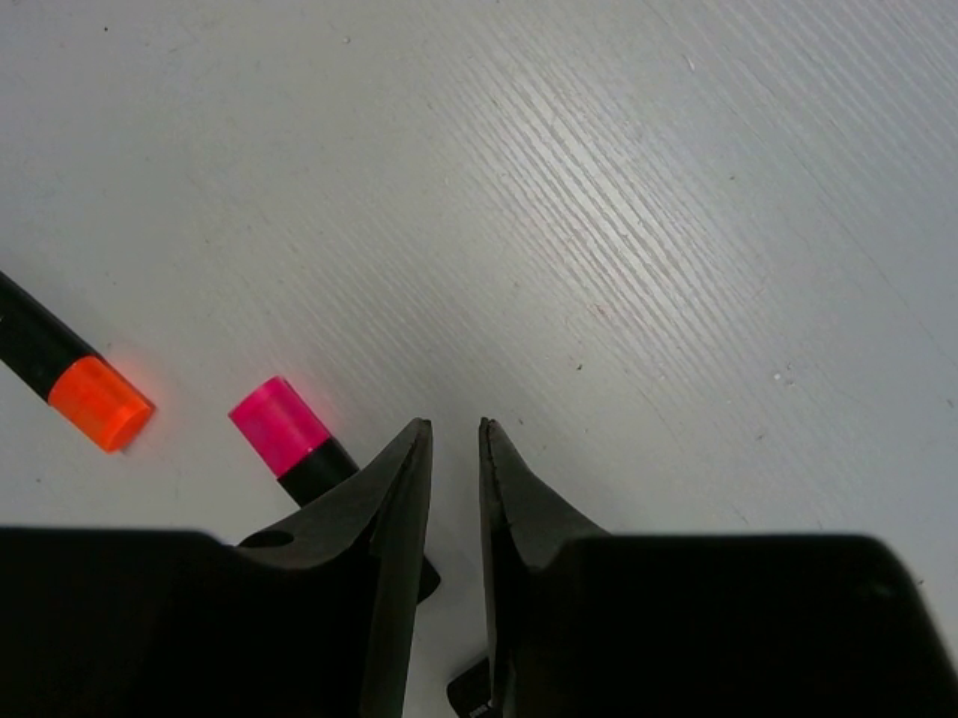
Prompt: Where does the pink cap at (274, 419) sit laterally compared with the fingertips? Tell me briefly.
Response: Probably 7.3 centimetres left.

Prompt: Where does the orange highlighter at (57, 365) sit laterally compared with the fingertips? Tell me briefly.
Response: Probably 16.3 centimetres left.

Prompt: how much further does the gripper need to advance to be level with the orange highlighter at (57, 365)
Tell me briefly.
Response: 6.5 centimetres more.

Prompt: How far forward is the pink cap at (274, 419), measured from the fingertips along where the gripper points? Tell me briefly.
Response: About 4.4 centimetres, forward only.

